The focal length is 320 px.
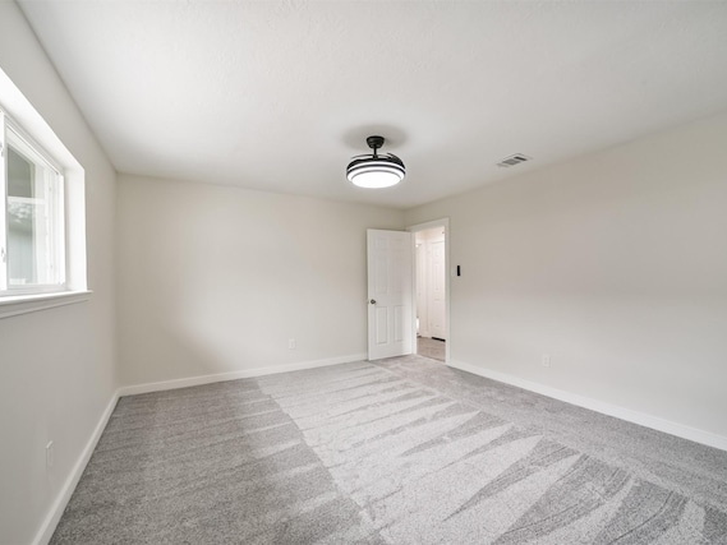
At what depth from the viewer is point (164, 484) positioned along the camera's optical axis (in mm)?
1916

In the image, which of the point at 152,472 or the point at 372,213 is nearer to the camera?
the point at 152,472

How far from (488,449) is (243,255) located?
3327 mm

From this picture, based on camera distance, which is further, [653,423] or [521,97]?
[653,423]

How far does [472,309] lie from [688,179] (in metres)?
2.39

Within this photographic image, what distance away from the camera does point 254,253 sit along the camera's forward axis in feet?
13.5

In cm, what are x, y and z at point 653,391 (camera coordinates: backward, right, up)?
(-265, 237, -97)

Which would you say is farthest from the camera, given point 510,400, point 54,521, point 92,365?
point 510,400

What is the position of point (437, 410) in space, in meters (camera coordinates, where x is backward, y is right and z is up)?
(-2.95, 0.68, -1.27)

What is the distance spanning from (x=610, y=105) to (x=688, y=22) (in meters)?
0.70

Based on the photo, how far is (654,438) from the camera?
2464 mm

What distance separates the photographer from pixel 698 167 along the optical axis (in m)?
2.43

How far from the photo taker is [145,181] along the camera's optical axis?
3.55 metres

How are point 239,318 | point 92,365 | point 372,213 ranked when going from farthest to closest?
point 372,213 > point 239,318 > point 92,365

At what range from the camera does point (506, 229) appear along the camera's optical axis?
382 centimetres

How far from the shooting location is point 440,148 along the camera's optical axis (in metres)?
2.90

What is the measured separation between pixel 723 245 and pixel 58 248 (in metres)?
4.59

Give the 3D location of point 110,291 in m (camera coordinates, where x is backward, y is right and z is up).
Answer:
(-3.03, -2.42, -0.18)

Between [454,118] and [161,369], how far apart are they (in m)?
3.90

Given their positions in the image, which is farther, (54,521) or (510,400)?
(510,400)

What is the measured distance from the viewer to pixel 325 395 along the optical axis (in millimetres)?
3378

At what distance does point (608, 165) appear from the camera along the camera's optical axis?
291 cm

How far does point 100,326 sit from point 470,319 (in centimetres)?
395
